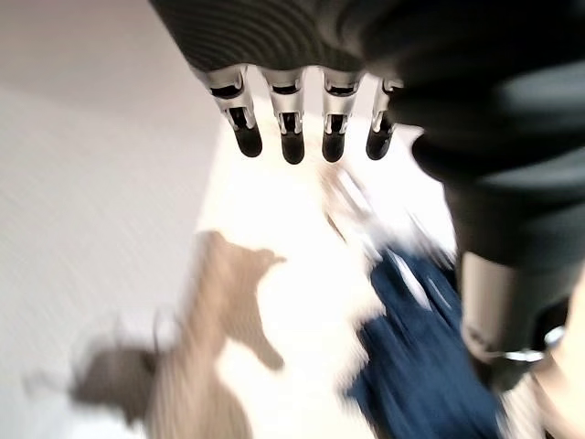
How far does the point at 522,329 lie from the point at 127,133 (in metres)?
0.451

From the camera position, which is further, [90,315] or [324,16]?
[90,315]

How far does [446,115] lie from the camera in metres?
0.054

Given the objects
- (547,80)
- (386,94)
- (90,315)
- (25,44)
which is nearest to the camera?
(547,80)

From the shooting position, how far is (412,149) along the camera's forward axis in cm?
6.8

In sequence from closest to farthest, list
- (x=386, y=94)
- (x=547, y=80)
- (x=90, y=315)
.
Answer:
(x=547, y=80) → (x=386, y=94) → (x=90, y=315)

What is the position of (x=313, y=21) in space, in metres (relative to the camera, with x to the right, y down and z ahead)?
(0.003, -0.047, 0.063)

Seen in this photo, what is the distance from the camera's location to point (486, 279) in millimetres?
71

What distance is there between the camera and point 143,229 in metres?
0.336

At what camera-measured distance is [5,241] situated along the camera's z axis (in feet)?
0.965

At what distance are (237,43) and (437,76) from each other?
0.052 metres

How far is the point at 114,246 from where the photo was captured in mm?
321

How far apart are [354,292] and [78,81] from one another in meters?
0.470

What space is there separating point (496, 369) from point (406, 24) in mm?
101

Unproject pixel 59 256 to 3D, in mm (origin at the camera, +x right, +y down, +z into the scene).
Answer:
(-252, 22, 303)

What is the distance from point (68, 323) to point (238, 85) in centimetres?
30.7

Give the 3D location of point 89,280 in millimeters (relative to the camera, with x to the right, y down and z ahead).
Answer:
(-221, 47, 303)

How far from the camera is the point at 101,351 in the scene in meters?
0.281

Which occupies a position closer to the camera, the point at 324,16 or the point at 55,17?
the point at 324,16

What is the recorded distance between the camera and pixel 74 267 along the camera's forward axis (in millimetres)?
303

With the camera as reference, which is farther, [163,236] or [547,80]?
[163,236]

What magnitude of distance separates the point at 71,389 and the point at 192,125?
34.1cm

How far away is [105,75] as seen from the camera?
1.378 feet
